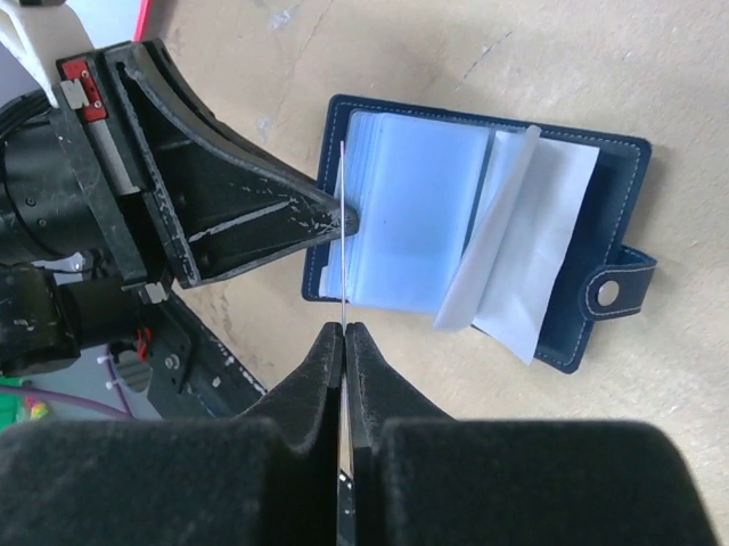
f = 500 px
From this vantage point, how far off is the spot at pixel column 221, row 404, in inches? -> 16.5 in
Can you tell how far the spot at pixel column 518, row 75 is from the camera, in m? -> 0.233 m
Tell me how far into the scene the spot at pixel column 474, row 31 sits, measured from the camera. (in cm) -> 24.2 cm
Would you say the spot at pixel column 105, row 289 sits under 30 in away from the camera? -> Yep
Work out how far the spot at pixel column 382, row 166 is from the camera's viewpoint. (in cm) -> 21.7 cm
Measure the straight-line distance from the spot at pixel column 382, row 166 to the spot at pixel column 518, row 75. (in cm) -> 8.0 cm
